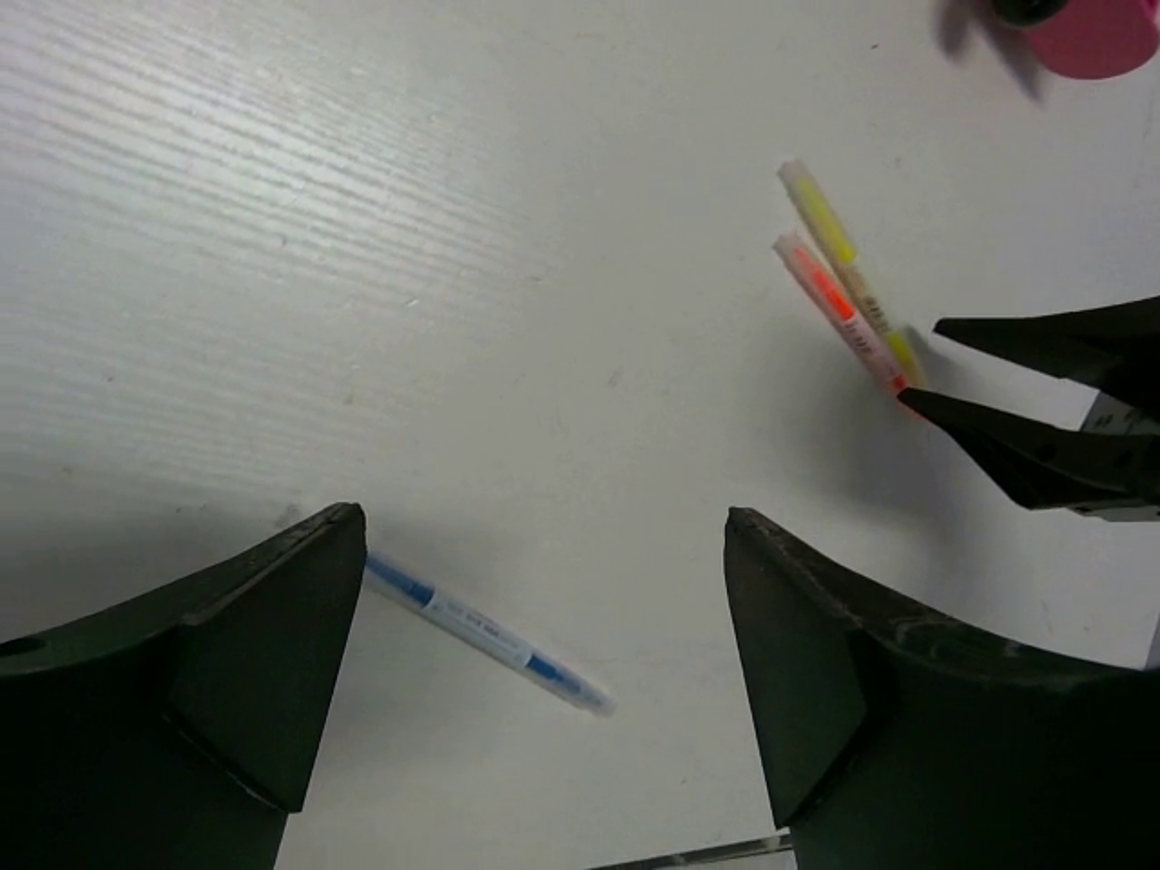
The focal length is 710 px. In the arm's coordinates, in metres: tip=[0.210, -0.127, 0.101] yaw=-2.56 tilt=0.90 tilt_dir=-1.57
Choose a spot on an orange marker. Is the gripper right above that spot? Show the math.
Orange marker: at (803, 263)
Spot straight below the gripper: (387, 455)
Offset right in the picture ~ 0.188 m
Offset up in the picture ~ 0.066 m
Picture right, in the arm's axes = (cos(yaw), sin(yaw)) = (cos(-2.56), sin(-2.56)) = (-0.836, -0.549)
Picture up, in the arm's axes = (-sin(yaw), cos(yaw)) = (0.549, -0.836)
Move = offset right * picture right + offset up * picture up = 0.188 * (-0.836, -0.549) + 0.066 * (0.549, -0.836) = (-0.121, -0.158) m
Target = tip + move = (0.210, -0.127) + (-0.121, -0.158) = (0.089, -0.285) m
Distance to move = sqrt((-0.121)**2 + (-0.158)**2) = 0.199 m
Lined up (within 0.02 m)? 0.199 >= 0.02, so no
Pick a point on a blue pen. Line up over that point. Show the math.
Blue pen: at (425, 599)
Spot straight below the gripper: (387, 455)
Offset right in the picture ~ 0.011 m
Offset up in the picture ~ -0.050 m
Picture right, in the arm's axes = (cos(yaw), sin(yaw)) = (cos(-2.56), sin(-2.56)) = (-0.836, -0.549)
Picture up, in the arm's axes = (-sin(yaw), cos(yaw)) = (0.549, -0.836)
Move = offset right * picture right + offset up * picture up = 0.011 * (-0.836, -0.549) + (-0.050) * (0.549, -0.836) = (-0.037, 0.036) m
Target = tip + move = (0.210, -0.127) + (-0.037, 0.036) = (0.173, -0.091) m
Distance to move = sqrt((-0.037)**2 + 0.036**2) = 0.052 m
Lined up before the move (within 0.02 m)? 0.052 >= 0.02, so no
